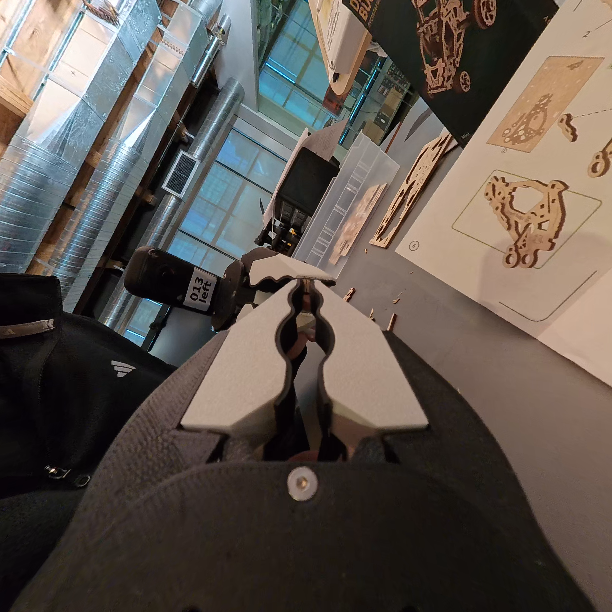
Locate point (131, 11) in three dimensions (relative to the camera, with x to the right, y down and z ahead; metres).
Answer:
(-1.459, -2.464, 2.151)

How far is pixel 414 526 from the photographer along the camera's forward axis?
0.145 ft

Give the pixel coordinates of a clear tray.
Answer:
(347, 186)

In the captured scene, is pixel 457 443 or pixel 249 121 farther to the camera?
pixel 249 121

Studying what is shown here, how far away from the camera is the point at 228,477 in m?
0.050

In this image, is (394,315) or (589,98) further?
(394,315)

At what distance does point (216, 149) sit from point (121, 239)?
2339 mm

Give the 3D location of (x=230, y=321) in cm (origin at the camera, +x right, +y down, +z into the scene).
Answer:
(-7.1, 1.4, 24.2)

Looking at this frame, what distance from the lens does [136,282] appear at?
0.700ft

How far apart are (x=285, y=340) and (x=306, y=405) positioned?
0.932 feet

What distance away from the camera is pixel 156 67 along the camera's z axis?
285.0 centimetres

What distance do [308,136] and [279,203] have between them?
0.200 meters

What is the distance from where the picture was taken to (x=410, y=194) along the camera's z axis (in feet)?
1.176

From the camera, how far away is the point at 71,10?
2.313 meters

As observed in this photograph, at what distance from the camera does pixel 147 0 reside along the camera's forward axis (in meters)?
2.231

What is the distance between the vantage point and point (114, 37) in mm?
2135

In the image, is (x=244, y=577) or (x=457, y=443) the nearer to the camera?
(x=244, y=577)

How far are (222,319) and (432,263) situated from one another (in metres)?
0.187
